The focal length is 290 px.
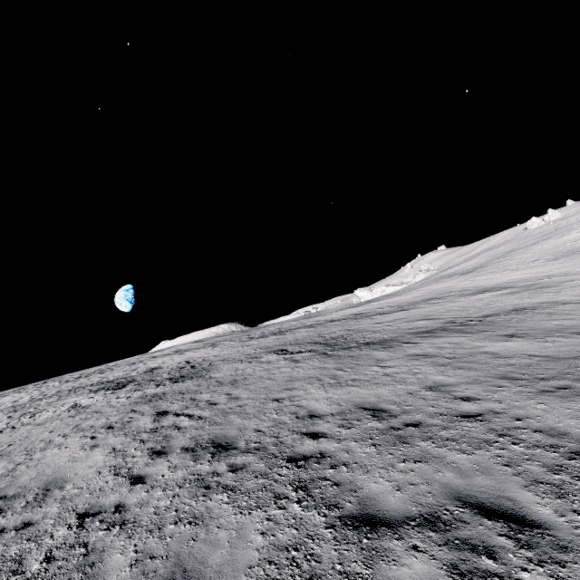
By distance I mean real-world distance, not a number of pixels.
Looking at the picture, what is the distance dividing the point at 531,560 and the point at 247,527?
364 cm

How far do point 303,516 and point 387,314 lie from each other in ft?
85.6

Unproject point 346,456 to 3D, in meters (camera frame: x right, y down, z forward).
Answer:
(1.17, 3.42, 5.96)

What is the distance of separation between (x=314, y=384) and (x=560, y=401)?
7.05m

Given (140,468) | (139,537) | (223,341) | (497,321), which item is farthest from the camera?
(223,341)

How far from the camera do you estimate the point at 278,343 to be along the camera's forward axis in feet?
83.3

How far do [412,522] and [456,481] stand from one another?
1.18m

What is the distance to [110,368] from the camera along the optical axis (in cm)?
4372

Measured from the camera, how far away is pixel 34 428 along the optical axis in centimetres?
1380

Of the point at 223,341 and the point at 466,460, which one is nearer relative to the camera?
the point at 466,460

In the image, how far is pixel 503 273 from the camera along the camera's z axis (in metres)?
37.9

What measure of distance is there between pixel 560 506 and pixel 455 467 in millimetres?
1385

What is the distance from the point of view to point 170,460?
7.15 m

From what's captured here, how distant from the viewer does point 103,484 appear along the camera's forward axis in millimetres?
6656

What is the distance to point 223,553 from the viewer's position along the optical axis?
4094 mm

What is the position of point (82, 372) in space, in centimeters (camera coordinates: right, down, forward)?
(-3803, 1500, 5303)

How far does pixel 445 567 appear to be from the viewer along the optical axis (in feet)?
11.0

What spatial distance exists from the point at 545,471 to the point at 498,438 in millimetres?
1100

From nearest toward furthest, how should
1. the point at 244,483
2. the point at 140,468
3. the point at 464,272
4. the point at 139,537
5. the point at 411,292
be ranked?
1. the point at 139,537
2. the point at 244,483
3. the point at 140,468
4. the point at 411,292
5. the point at 464,272

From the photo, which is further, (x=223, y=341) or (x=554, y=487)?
(x=223, y=341)

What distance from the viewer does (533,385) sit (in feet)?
25.5

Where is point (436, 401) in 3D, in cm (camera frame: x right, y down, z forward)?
(396, 300, 785)

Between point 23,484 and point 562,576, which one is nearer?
point 562,576
